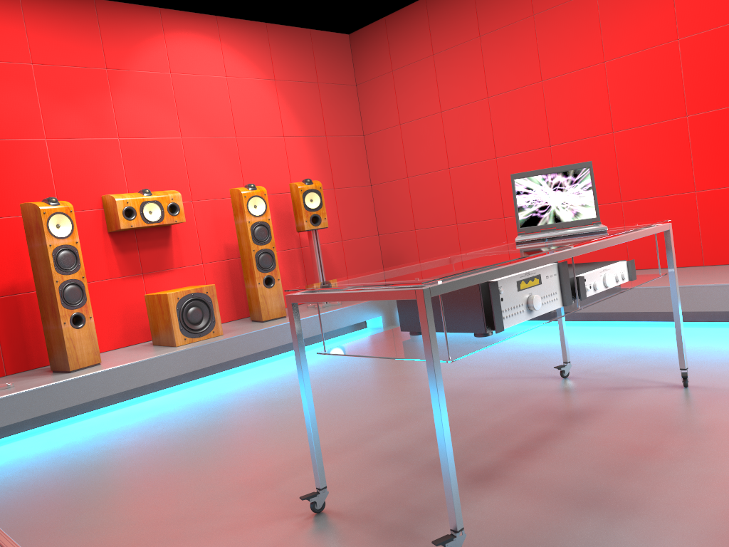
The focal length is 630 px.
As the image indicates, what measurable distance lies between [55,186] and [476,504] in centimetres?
366

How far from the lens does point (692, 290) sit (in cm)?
354

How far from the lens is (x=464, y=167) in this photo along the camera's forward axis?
5.49 m

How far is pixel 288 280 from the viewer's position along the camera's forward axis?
5573 mm

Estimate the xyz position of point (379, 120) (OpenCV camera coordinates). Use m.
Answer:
(0.14, -1.49, 6.12)

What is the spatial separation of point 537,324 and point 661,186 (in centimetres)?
300

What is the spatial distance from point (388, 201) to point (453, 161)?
0.88 meters

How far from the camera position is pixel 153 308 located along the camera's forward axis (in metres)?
4.31

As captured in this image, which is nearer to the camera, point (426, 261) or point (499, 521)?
point (499, 521)

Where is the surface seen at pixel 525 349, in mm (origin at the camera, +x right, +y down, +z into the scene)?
(940, 444, 3697)

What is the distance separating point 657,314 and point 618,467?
2252 mm

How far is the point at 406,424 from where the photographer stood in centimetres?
264

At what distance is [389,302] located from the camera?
5275 mm

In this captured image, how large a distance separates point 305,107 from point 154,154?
5.24 ft

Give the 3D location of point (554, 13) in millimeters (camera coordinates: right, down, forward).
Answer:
(1411, -1935, 4695)

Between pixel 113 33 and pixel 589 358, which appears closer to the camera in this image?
pixel 589 358

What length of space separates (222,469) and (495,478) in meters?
1.07

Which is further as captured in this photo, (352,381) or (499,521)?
(352,381)

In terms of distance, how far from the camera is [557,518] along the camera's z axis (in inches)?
66.2

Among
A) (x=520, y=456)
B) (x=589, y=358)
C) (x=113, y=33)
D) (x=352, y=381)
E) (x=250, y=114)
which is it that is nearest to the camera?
(x=520, y=456)

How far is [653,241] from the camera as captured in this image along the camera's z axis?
4440 millimetres

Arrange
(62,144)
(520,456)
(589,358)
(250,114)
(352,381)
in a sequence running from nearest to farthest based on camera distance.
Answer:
(520,456) < (589,358) < (352,381) < (62,144) < (250,114)

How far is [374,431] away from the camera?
2622 mm
